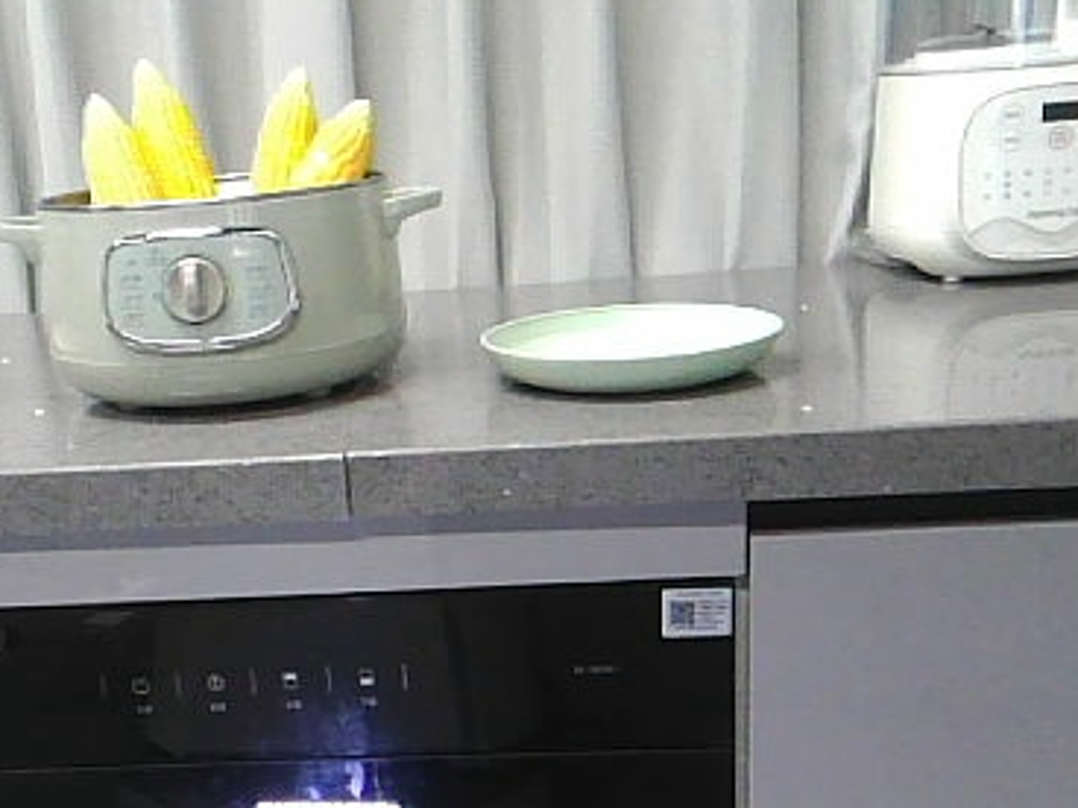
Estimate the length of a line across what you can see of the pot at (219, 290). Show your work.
Physical span: about 23.8 cm
Opposite edges: (39, 310), (397, 271)
Span in the image = sqrt((397 - 39)^2 + (310 - 271)^2) = 360 px
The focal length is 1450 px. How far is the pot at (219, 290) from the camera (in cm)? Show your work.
Distance from the camera = focal length * physical span / span in the image = 1450 * 23.8 / 360 = 95.9 cm
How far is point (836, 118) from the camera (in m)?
1.331
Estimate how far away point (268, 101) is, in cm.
137.5
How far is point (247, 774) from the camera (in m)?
0.934
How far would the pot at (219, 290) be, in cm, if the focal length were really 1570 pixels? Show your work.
Distance from the camera = focal length * physical span / span in the image = 1570 * 23.8 / 360 = 103.8 cm
